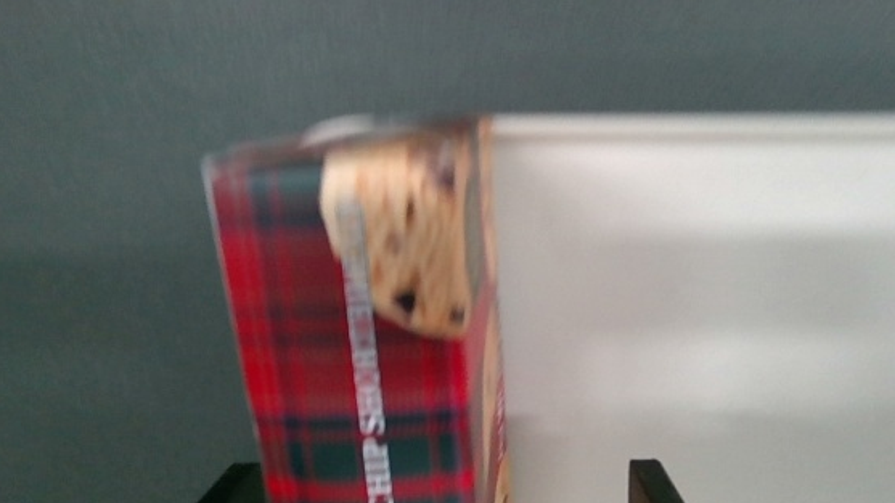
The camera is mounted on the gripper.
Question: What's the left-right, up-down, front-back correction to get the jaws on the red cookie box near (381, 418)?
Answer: left: 0.6 centimetres, up: 3.5 centimetres, back: 5.1 centimetres

